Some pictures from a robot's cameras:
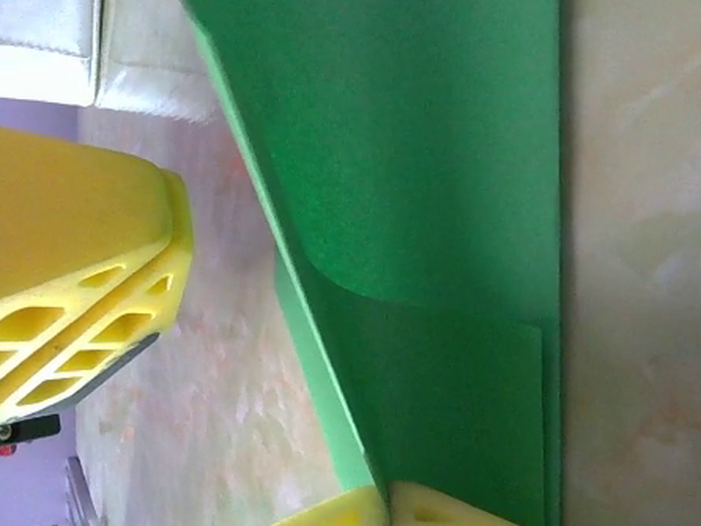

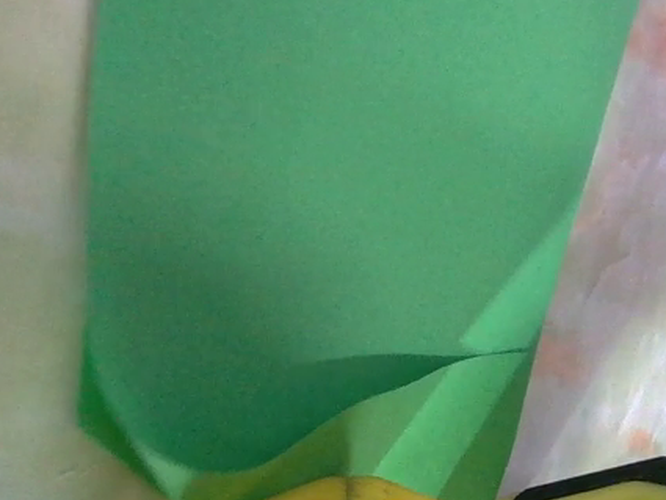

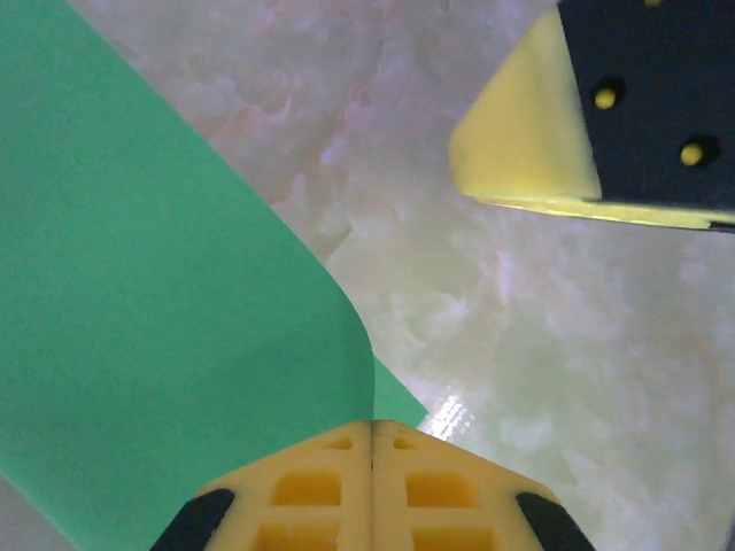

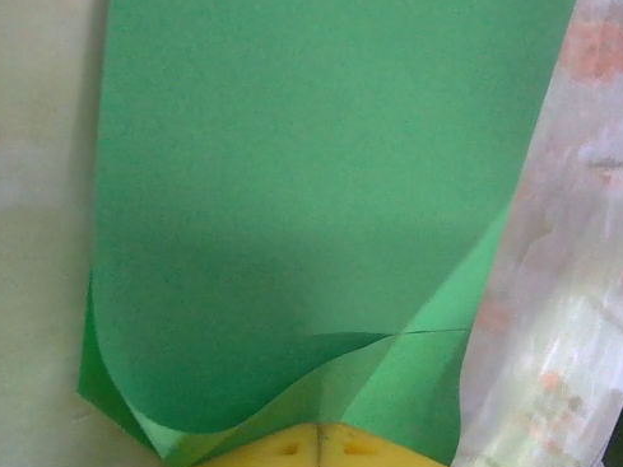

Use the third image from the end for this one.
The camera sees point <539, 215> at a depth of 0.126 meters.
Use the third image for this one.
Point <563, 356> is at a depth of 0.195 meters.
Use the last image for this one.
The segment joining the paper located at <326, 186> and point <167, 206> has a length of 0.030 meters.
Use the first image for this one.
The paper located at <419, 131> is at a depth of 0.089 meters.
